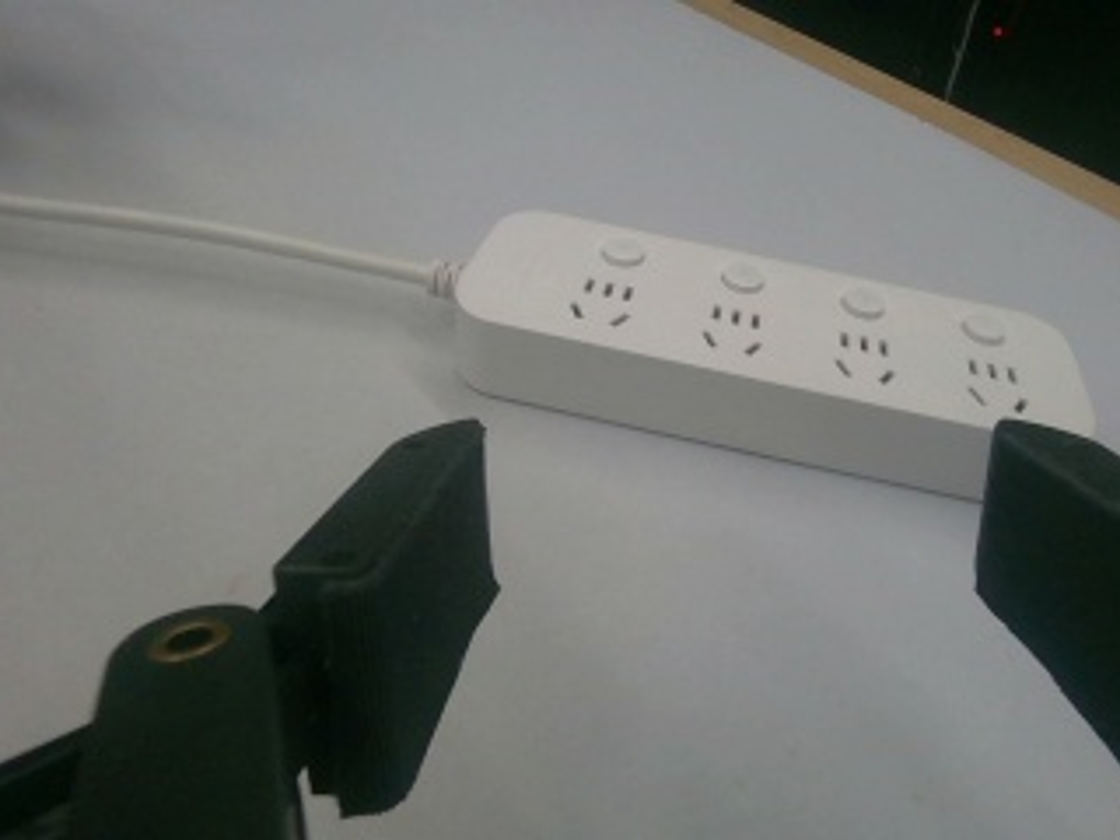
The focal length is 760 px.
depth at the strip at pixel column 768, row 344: 231 mm
